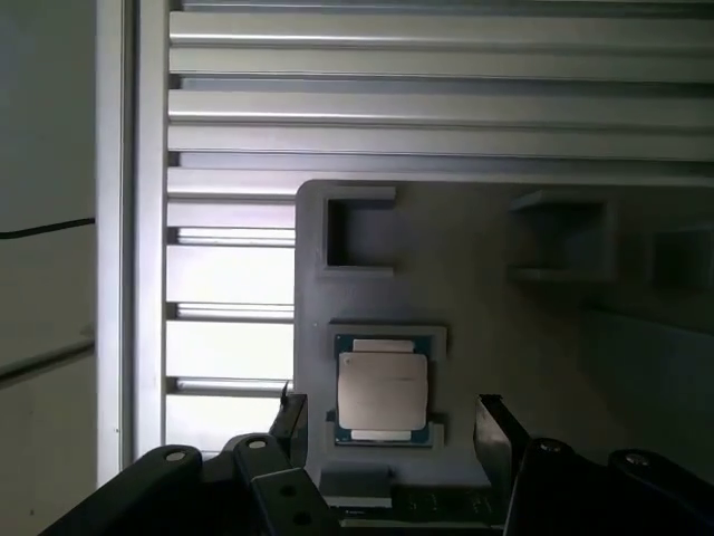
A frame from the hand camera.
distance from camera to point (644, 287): 221 mm
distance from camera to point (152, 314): 231 mm
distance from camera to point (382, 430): 211 mm
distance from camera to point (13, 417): 1099 mm
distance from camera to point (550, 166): 226 mm
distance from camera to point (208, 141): 228 mm
